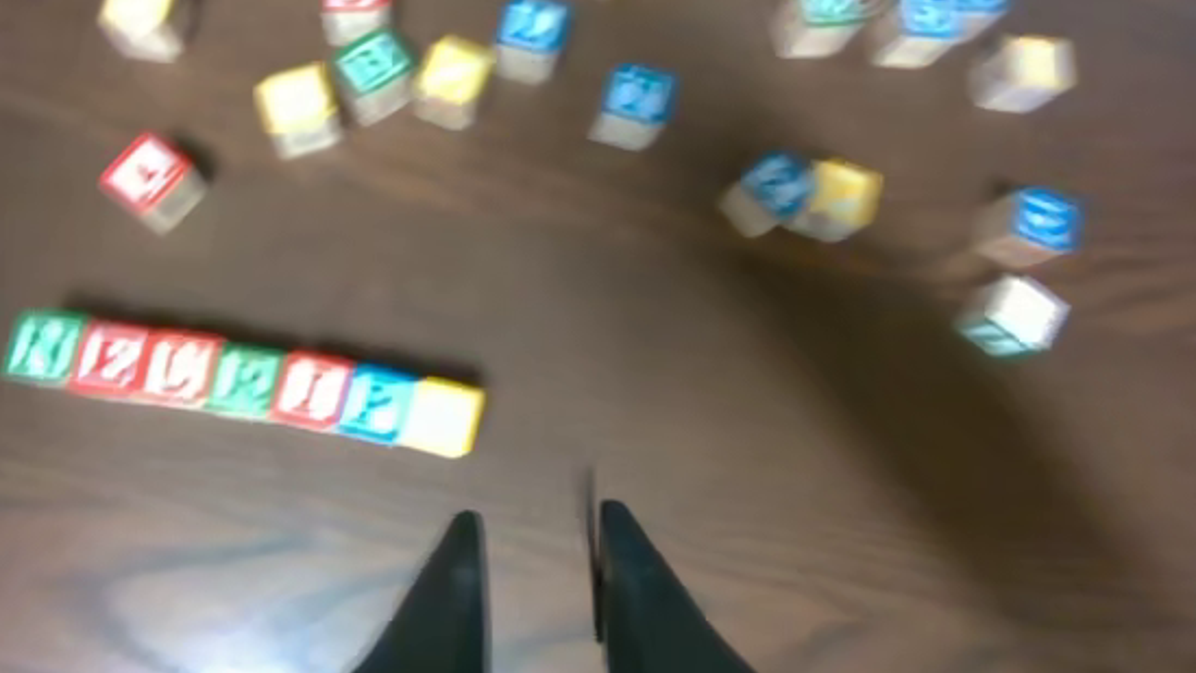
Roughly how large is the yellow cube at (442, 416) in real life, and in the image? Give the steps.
True span ≈ 3.4 cm
Edges: (433, 454), (451, 382)
Span in pixels = √((451 - 433)² + (454 - 382)²) = 74 px
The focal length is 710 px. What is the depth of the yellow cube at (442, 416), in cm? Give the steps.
Distance from the camera = focal length · true span / span in pixels = 710 · 3.4 / 74 = 32.6 cm
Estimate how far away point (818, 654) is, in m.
0.35
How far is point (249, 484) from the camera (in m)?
0.34
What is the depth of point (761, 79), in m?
0.42
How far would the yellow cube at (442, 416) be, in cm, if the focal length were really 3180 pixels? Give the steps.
Distance from the camera = focal length · true span / span in pixels = 3180 · 3.4 / 74 = 146.1 cm
